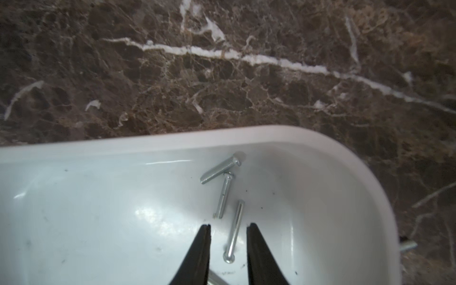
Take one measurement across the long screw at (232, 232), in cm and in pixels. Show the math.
True span ≈ 4.7 cm
Opposite edges: (227, 262), (239, 200)
Span in pixels = sqrt((239 - 227)^2 + (262 - 200)^2) = 63 px
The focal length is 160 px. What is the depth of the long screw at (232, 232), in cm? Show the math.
Depth = focal length * true span / span in pixels = 160 * 4.7 / 63 = 11.9 cm
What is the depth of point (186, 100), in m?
0.124
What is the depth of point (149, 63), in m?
0.123
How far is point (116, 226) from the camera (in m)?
0.125
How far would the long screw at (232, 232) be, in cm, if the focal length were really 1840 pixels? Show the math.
Depth = focal length * true span / span in pixels = 1840 * 4.7 / 63 = 137.3 cm
